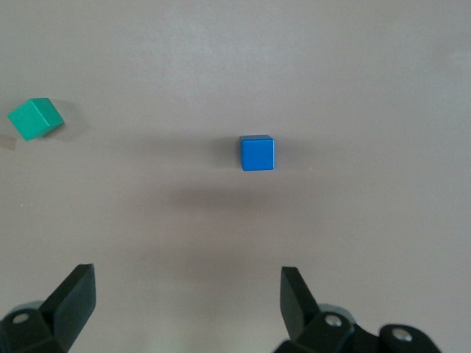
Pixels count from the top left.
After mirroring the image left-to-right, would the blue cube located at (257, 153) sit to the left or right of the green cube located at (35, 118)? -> Left
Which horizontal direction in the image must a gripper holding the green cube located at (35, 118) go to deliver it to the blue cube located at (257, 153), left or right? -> Right
